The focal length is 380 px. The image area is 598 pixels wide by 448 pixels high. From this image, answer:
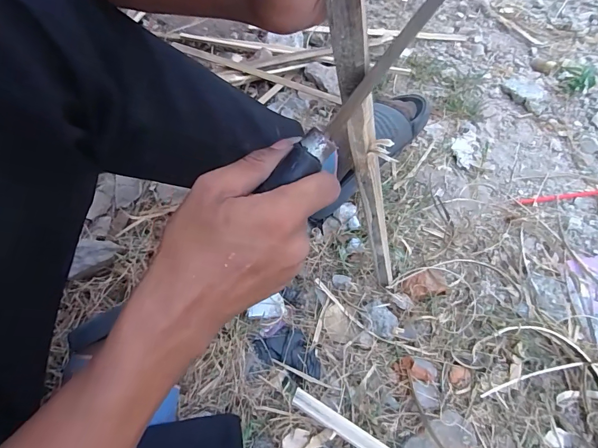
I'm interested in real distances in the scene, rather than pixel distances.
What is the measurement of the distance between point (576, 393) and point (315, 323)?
1.121 ft

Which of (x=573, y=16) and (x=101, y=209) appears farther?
(x=573, y=16)

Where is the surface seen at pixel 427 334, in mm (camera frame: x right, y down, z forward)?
(174, 149, 504)

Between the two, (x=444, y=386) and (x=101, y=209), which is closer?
(x=444, y=386)

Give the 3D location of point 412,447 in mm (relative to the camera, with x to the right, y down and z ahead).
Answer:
(128, 251, 420)

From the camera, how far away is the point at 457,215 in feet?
2.040

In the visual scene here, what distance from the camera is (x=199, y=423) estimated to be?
404mm

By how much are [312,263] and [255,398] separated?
196 millimetres

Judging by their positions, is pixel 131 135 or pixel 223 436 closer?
pixel 131 135

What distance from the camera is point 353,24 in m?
0.198

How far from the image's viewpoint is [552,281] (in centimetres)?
54.7

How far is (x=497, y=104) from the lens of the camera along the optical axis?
2.523 ft

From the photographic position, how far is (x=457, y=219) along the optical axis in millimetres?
616

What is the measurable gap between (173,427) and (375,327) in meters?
0.267

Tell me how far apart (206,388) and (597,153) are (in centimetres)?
80.5

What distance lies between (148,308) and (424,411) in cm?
36.5

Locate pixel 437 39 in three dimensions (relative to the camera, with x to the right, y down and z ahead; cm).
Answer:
(33.6, -44.6, 89.2)

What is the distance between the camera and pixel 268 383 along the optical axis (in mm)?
466

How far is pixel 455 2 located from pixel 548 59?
29.6 centimetres

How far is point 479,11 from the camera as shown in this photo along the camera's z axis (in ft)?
3.150

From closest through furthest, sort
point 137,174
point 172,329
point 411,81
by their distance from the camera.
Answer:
1. point 172,329
2. point 137,174
3. point 411,81

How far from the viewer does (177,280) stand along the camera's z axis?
0.213 meters

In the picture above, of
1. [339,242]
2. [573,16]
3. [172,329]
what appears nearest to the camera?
[172,329]
